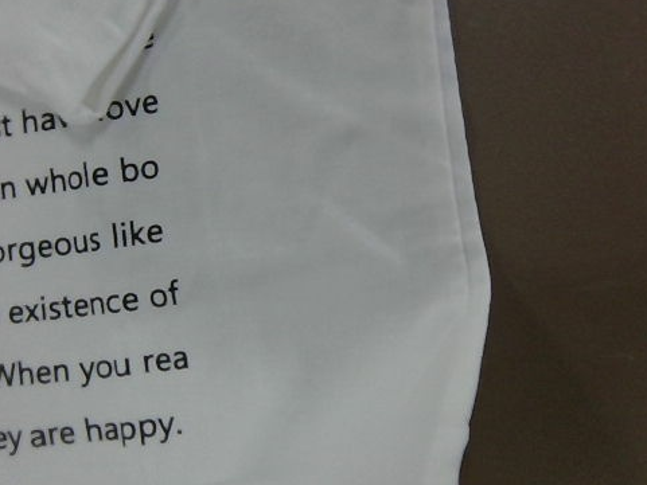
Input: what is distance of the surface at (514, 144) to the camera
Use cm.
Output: It's 19.9 cm away.
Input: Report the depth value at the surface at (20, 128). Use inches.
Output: The camera is 9.1 in from the surface at (20, 128).
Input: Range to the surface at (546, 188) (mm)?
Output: 197 mm.
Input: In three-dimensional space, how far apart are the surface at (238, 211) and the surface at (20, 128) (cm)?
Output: I'd say 8.7 cm.
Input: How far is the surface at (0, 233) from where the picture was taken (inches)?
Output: Maybe 9.1 in.
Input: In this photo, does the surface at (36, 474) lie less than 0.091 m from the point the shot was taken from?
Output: nope
